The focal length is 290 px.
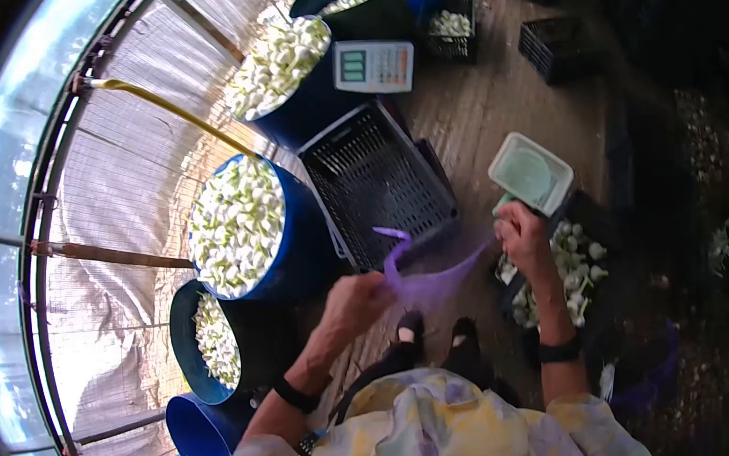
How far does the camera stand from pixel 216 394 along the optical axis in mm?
1154

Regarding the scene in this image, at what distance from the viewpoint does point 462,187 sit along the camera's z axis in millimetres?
1213

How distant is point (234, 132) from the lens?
2.662 m

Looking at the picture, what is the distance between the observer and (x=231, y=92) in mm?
1146

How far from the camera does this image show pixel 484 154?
122.2 cm

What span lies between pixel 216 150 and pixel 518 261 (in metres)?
3.138

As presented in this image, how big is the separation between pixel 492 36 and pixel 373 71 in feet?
3.851

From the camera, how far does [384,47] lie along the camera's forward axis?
0.676 meters

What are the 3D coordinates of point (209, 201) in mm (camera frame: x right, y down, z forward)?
(-679, -130, 1122)

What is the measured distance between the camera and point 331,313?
35.5 cm

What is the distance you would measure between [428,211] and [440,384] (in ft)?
2.206

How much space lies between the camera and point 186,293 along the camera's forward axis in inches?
51.60

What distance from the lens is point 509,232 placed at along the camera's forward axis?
36.8cm

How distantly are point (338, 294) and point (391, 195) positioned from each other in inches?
24.25

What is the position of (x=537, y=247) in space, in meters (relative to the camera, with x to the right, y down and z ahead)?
(0.222, 0.022, 0.321)

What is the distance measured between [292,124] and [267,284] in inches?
29.04

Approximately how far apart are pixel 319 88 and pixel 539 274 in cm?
101.0

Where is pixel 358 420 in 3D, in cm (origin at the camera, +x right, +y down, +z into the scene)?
(-1.1, 19.8, 24.9)
